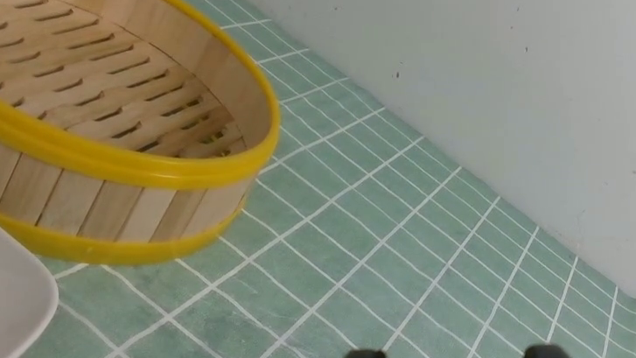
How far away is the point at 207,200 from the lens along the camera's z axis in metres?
0.429

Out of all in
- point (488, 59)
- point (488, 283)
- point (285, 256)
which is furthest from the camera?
point (488, 59)

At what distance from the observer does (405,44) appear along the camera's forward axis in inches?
30.35

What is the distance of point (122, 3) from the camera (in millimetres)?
565

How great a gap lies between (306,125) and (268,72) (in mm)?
74

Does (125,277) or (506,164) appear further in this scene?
(506,164)

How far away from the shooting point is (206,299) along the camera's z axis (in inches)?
17.11

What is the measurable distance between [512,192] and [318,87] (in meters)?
0.214

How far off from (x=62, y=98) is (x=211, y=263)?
0.408ft

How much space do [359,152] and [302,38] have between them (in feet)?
0.622

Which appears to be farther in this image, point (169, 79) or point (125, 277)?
point (169, 79)

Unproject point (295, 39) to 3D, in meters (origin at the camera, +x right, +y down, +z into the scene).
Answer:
(-0.022, -0.139, 0.804)

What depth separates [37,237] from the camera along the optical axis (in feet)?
1.306

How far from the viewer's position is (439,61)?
2.493 feet

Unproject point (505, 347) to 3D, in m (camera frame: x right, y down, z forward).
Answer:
(0.131, 0.119, 0.546)

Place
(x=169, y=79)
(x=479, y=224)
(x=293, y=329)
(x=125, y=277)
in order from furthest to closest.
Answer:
(x=479, y=224), (x=169, y=79), (x=293, y=329), (x=125, y=277)

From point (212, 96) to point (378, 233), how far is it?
0.500 feet

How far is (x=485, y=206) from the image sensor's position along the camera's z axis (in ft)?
2.376

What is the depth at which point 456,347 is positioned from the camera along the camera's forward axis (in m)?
0.516

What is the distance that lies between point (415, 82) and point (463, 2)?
91 mm

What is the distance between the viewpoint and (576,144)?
720 millimetres

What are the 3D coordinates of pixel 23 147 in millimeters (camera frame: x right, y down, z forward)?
(-129, -14, 373)

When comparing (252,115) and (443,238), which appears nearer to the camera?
(252,115)
